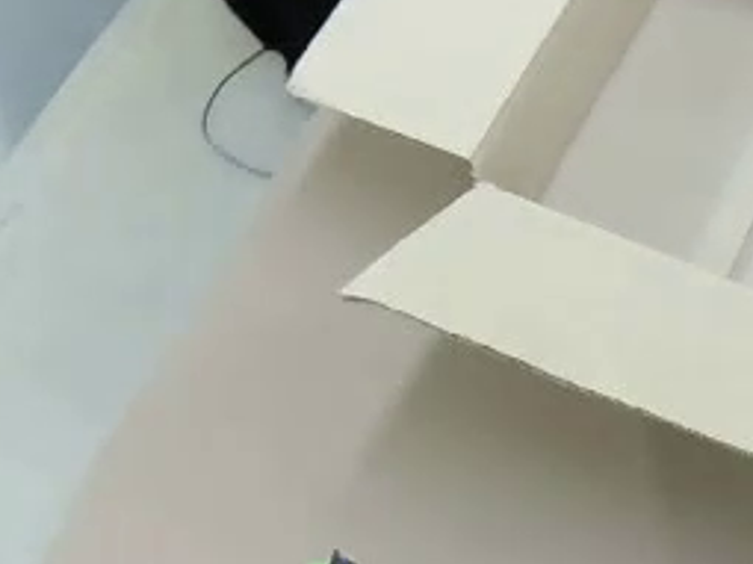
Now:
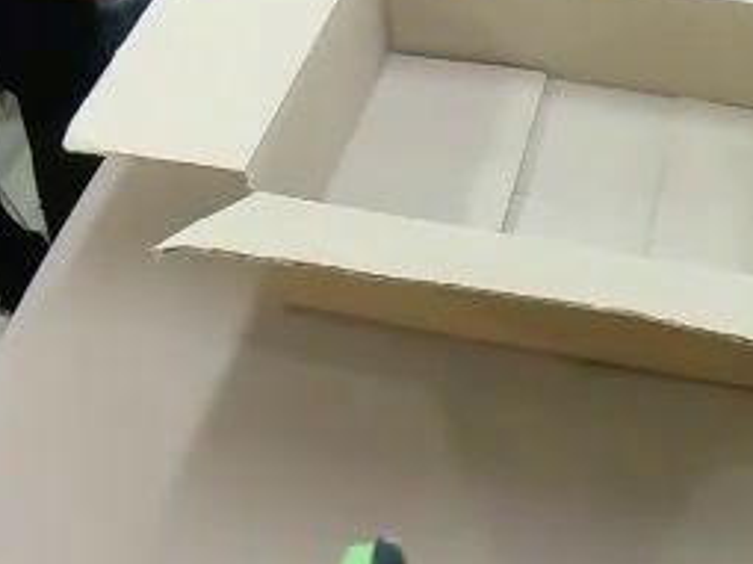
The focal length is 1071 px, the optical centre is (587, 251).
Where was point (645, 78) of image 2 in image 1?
out of view
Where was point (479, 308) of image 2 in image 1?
hidden
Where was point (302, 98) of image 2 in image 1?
[553, 57]
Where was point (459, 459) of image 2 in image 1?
[655, 481]
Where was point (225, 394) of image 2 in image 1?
[434, 362]
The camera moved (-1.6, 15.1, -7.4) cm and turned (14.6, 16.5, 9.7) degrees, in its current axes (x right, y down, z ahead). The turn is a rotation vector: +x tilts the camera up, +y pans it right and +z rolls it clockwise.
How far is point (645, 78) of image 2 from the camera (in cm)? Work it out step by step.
In image 1: out of view, so can't triangulate
Depth by eye ≈ 78.0 cm
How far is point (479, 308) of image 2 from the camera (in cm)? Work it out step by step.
In image 1: hidden, so can't triangulate
Depth by eye ≈ 61.1 cm
